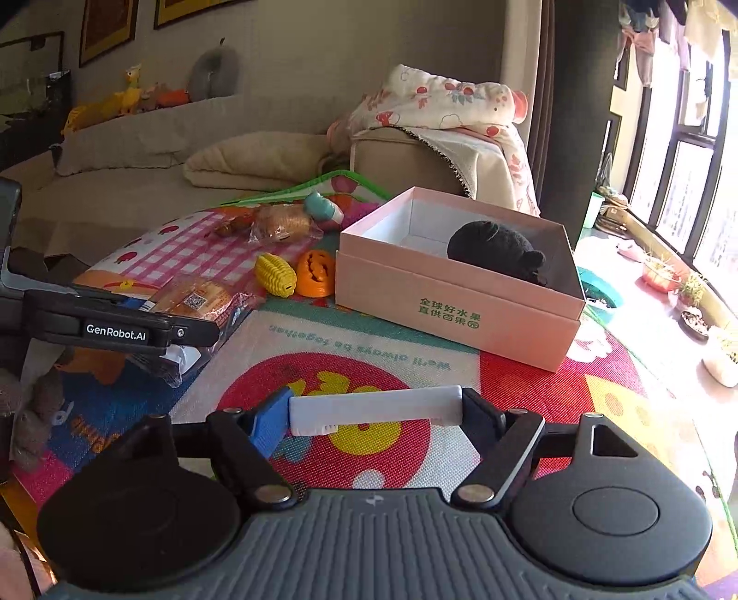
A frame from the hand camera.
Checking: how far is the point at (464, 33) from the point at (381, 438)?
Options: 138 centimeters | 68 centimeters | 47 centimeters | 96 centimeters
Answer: 138 centimeters
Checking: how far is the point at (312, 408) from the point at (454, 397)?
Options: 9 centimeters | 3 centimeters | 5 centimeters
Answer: 5 centimeters
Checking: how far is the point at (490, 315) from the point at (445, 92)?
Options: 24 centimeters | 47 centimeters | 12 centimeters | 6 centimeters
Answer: 47 centimeters
